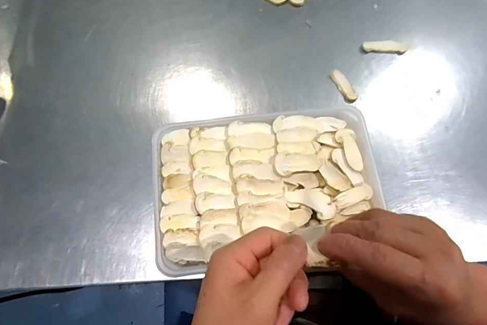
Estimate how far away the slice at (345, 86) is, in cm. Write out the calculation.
Opposite edges: (333, 70), (354, 102)
Real size: about 4.8 cm
Size in the image = sqrt((354 - 333)^2 + (102 - 70)^2) = 38 px
Focal length: about 310 px
Distance = focal length * real size / size in the image = 310 * 4.8 / 38 = 39.2 cm
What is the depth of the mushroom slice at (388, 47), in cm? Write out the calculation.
Opposite edges: (361, 46), (409, 48)
Real size: about 6.2 cm
Size in the image = sqrt((409 - 361)^2 + (48 - 46)^2) = 48 px
Distance = focal length * real size / size in the image = 310 * 6.2 / 48 = 40.0 cm
